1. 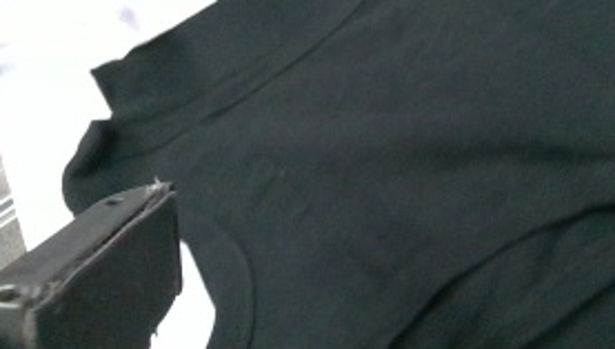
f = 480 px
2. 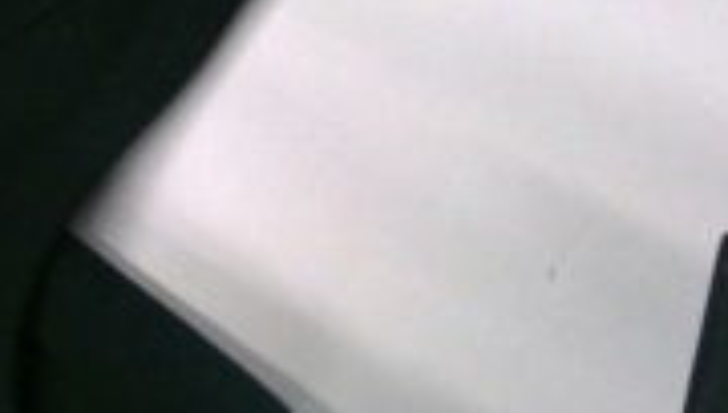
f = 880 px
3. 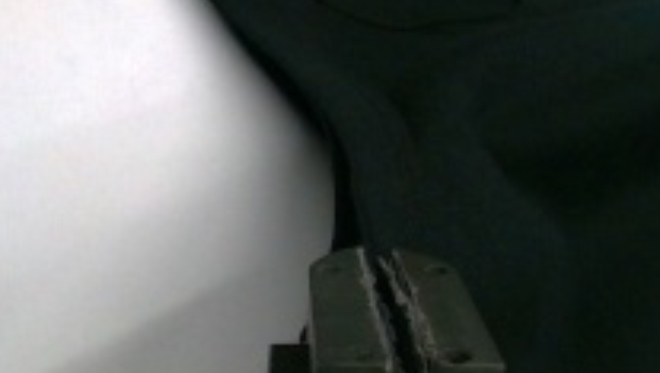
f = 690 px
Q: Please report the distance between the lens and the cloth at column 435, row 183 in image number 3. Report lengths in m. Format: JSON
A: {"result_m": 0.202}
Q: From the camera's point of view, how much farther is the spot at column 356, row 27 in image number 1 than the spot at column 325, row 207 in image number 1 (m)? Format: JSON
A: {"result_m": 0.054}
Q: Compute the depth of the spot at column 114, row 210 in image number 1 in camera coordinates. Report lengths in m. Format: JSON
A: {"result_m": 0.084}
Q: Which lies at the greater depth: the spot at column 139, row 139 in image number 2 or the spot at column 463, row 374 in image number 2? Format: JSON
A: {"result": "spot at column 139, row 139 in image number 2"}
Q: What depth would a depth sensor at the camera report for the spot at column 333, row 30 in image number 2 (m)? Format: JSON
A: {"result_m": 0.221}
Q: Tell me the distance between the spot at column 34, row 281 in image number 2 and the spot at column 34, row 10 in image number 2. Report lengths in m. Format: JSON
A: {"result_m": 0.081}
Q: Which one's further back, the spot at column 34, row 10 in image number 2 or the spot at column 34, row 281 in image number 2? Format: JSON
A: {"result": "spot at column 34, row 10 in image number 2"}
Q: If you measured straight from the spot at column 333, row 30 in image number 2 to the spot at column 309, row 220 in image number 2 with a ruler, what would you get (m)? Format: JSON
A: {"result_m": 0.052}
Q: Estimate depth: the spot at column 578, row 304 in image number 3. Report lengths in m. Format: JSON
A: {"result_m": 0.200}
